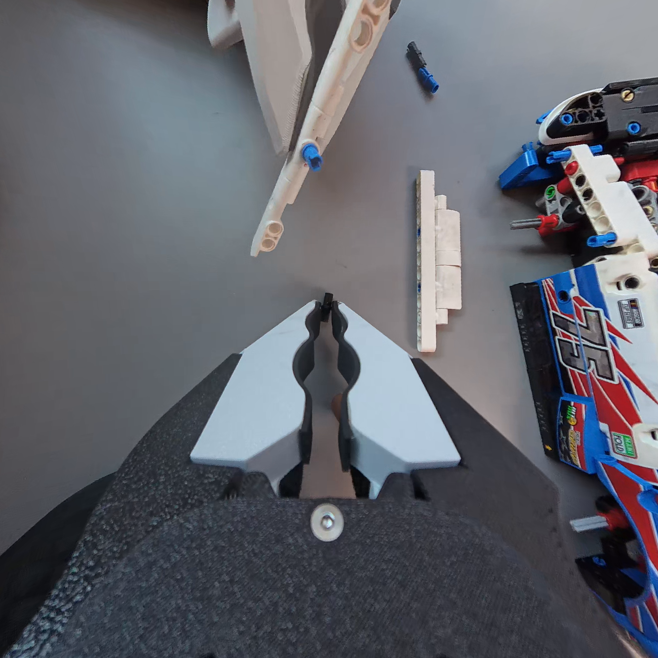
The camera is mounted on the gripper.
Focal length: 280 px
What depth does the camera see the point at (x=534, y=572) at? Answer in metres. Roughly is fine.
The depth is 0.04 metres.
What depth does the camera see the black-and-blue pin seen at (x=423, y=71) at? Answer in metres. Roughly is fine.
The depth is 0.16 metres.
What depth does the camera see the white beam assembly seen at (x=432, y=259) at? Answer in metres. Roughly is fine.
The depth is 0.15 metres.
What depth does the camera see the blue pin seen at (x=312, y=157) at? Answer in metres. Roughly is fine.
The depth is 0.09 metres.
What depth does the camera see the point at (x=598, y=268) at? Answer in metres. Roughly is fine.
The depth is 0.12 metres.
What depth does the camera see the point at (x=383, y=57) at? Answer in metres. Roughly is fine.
The depth is 0.17 metres.
